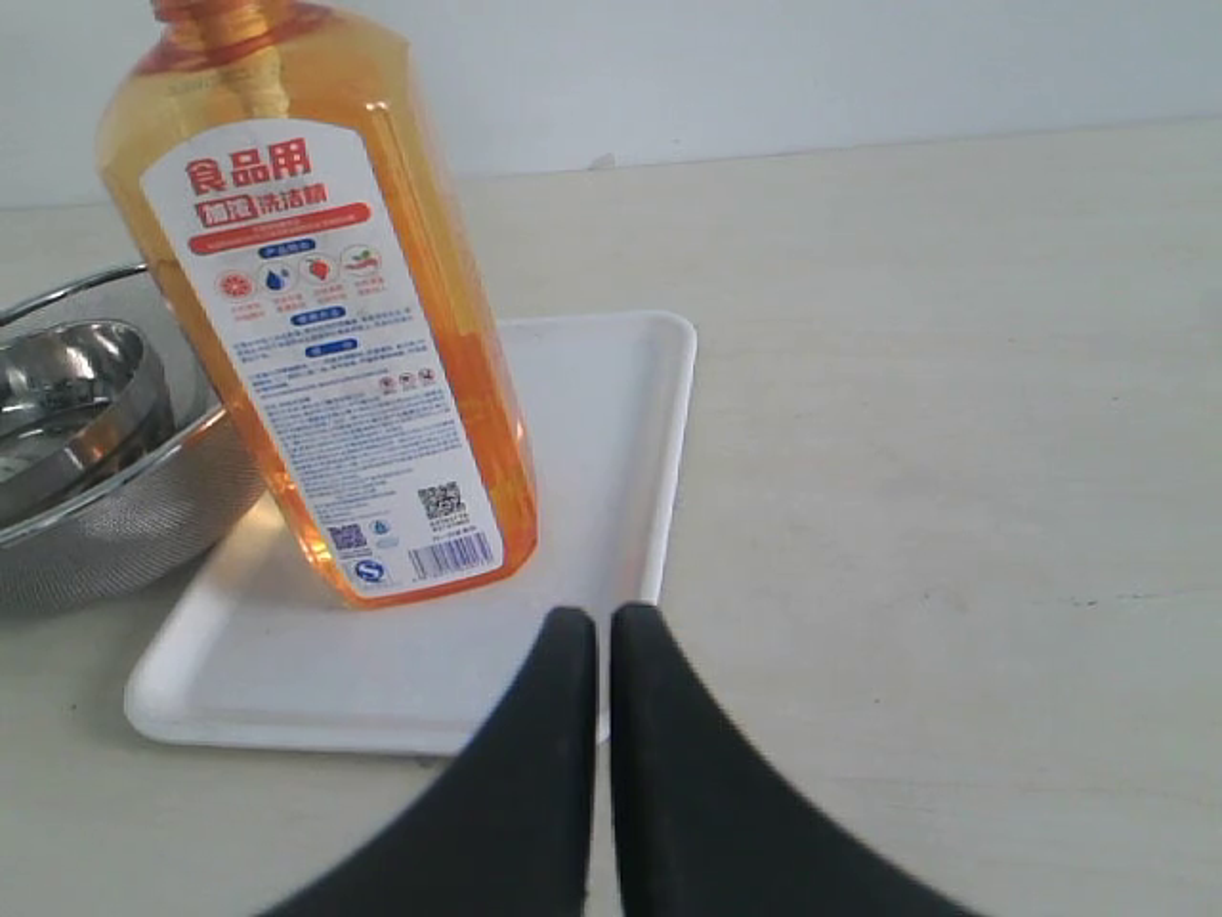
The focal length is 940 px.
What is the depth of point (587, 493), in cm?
39.8
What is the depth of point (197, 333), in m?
0.275
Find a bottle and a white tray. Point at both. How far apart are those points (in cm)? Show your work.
Bottle: pixel (270, 167), depth ≈ 24.8 cm
White tray: pixel (256, 663), depth ≈ 35.2 cm
Gap across the image ≈ 16.2 cm
Depth gap = 35.2 − 24.8 = 10.4 cm
Total distance = √(gap across the image² + depth gap²) = √(16.2² + 10.4²) = 19.3 cm
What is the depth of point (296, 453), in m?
0.304
